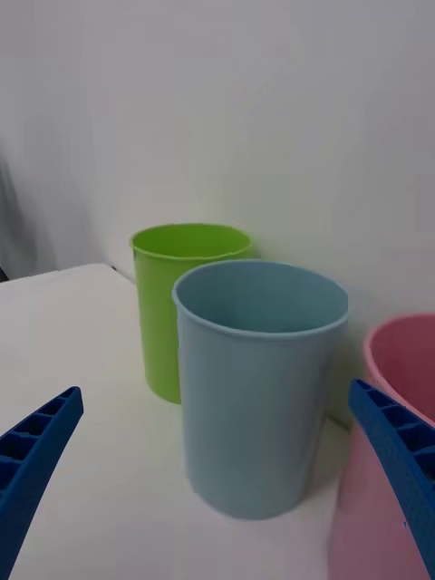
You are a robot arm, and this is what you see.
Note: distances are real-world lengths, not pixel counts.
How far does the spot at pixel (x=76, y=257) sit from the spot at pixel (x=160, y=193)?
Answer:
Around 611 mm
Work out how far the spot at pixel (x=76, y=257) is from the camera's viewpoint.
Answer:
Around 1163 mm
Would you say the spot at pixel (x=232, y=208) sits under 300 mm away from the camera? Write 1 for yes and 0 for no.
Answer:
0
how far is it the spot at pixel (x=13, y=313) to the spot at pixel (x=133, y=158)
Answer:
Around 410 mm
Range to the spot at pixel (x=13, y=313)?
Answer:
Around 746 mm
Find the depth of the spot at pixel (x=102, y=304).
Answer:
Around 792 mm
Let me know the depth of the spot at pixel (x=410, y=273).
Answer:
Around 351 mm
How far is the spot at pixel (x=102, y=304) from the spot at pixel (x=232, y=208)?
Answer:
Around 409 mm
